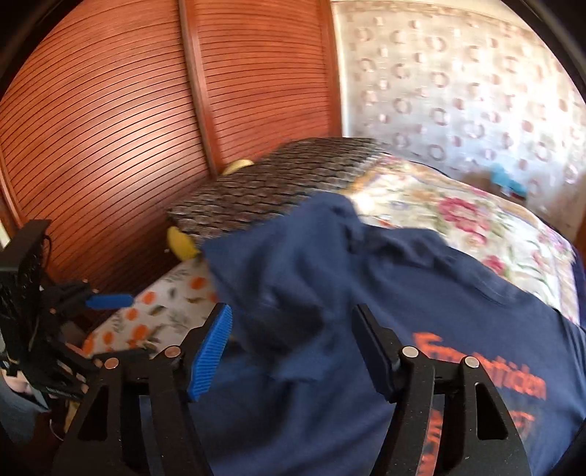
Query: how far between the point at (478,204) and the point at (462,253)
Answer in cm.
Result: 84.3 cm.
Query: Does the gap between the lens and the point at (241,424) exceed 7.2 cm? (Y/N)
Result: Y.
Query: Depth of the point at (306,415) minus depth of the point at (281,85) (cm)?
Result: -59.7 cm.
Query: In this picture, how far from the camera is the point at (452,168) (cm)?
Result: 143.7 cm.
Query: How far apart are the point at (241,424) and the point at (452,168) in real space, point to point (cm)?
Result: 202.9 cm.
